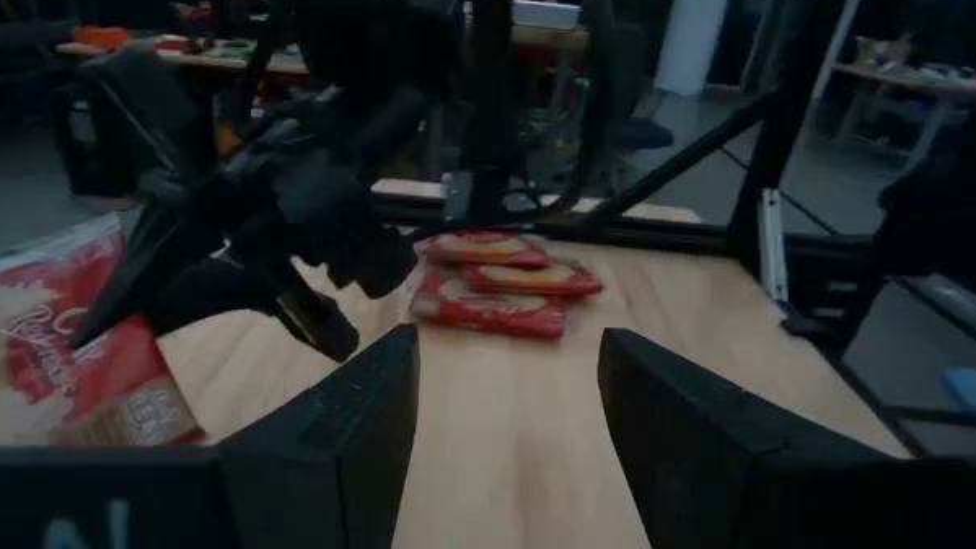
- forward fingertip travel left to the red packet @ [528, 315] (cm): 40.2
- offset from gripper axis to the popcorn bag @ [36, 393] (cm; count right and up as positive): -19.1, -7.1
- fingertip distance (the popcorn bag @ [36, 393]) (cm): 22.2
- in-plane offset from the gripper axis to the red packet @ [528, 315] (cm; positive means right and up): 5.0, -18.5
